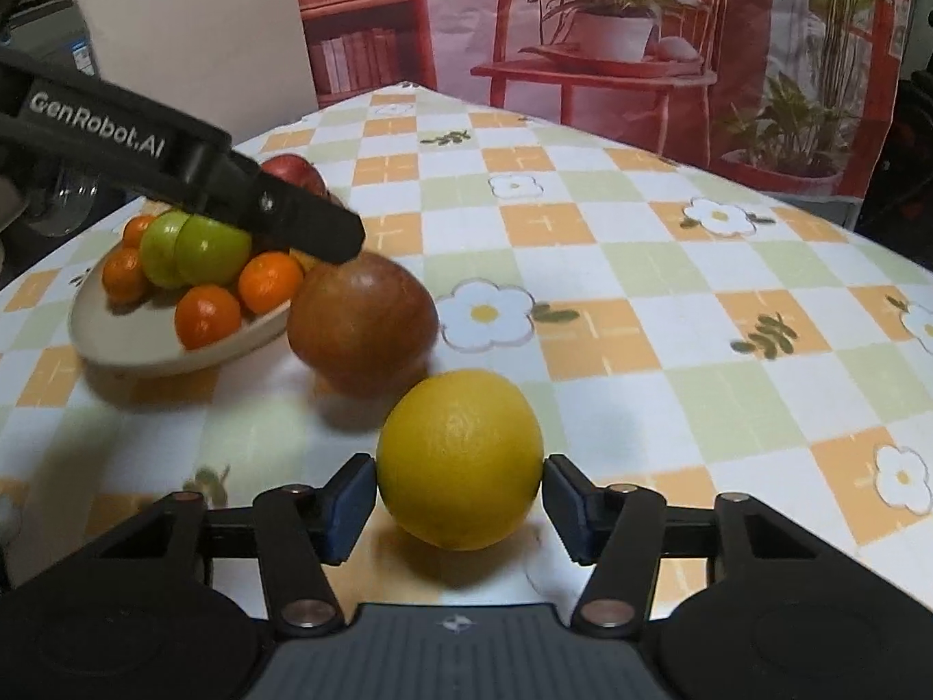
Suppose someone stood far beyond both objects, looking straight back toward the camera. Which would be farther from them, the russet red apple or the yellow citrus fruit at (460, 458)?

the yellow citrus fruit

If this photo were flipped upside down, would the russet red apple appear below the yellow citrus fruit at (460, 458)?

yes

